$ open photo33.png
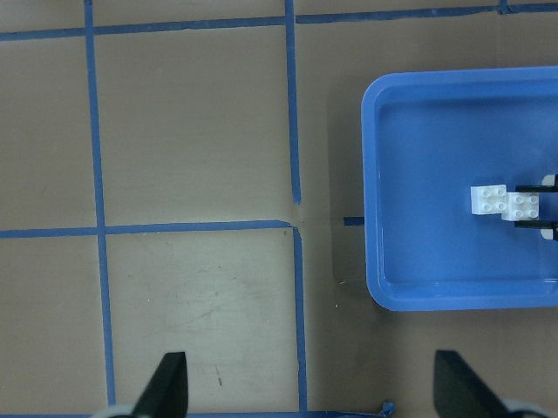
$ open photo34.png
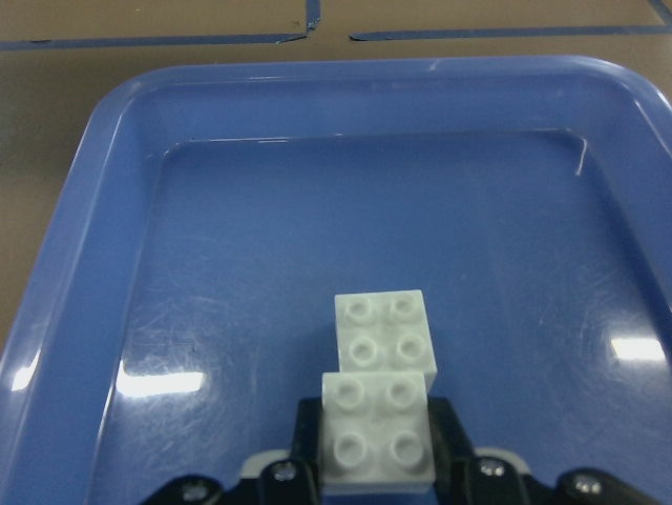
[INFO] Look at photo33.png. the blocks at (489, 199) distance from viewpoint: 457mm
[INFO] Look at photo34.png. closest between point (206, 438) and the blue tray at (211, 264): point (206, 438)
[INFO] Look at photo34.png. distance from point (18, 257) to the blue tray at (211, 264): 87mm
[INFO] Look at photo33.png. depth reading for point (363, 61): 473mm
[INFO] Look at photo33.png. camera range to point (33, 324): 507mm
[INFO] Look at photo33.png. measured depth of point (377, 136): 475mm
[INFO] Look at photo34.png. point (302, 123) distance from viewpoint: 249mm
